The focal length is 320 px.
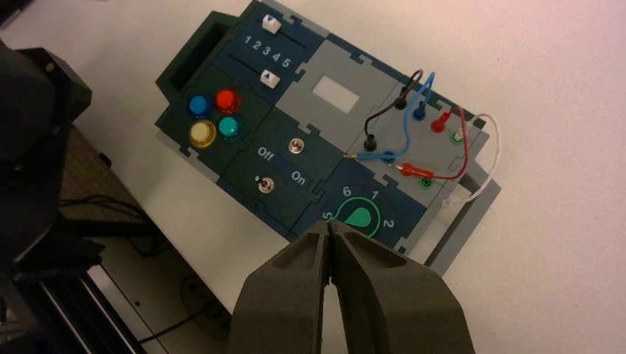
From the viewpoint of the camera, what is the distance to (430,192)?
0.31 m

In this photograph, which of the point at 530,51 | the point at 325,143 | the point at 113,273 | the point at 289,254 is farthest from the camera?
the point at 113,273

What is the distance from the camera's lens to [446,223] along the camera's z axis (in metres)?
0.36

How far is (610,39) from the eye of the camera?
40.9 centimetres

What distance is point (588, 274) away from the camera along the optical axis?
1.173 feet

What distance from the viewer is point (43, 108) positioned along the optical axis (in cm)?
34.1

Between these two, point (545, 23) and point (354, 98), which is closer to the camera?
point (354, 98)

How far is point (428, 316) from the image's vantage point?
2.75 inches

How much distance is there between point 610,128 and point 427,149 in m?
0.26

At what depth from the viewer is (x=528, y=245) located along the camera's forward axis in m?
0.37

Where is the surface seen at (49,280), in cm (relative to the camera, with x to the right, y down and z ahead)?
(-31.6, 12.8, 37.5)

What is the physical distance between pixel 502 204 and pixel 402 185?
0.16m

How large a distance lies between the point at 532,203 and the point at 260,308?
1.368ft

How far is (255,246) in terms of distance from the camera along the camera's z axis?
1.342 ft

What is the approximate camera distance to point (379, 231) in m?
0.31

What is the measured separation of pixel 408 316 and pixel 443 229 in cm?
32.0

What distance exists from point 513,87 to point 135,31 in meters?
0.57

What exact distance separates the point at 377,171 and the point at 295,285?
0.844ft

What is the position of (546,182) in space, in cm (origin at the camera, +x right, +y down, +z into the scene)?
(28.9, 0.9, 38.2)

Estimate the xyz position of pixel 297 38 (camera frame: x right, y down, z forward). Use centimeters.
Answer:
(-1.6, -15.9, 36.5)

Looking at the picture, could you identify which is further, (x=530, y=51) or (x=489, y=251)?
(x=530, y=51)

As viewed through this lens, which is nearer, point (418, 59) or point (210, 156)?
point (210, 156)

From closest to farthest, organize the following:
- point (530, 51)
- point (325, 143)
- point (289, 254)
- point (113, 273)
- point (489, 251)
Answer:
point (289, 254)
point (325, 143)
point (489, 251)
point (530, 51)
point (113, 273)
